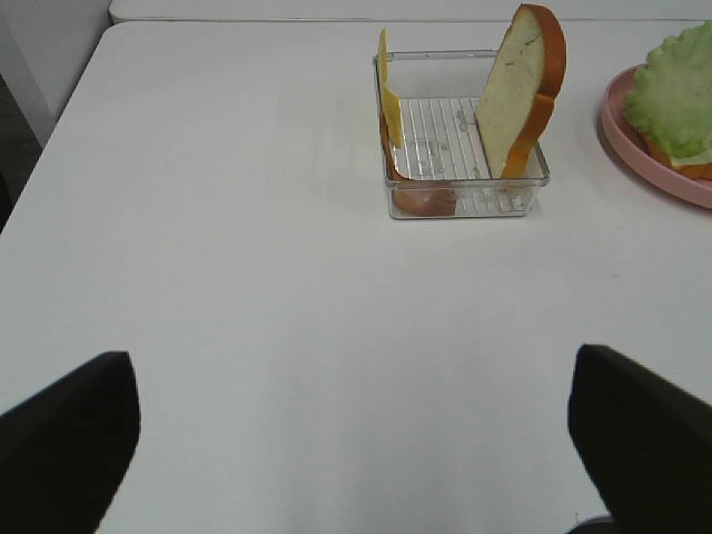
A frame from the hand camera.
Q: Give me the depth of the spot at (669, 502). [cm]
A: Approximately 8.9 cm.
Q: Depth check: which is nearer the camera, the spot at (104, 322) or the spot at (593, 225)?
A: The closer one is the spot at (104, 322).
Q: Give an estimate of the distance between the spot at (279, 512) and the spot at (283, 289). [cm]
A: About 15.9 cm apart.
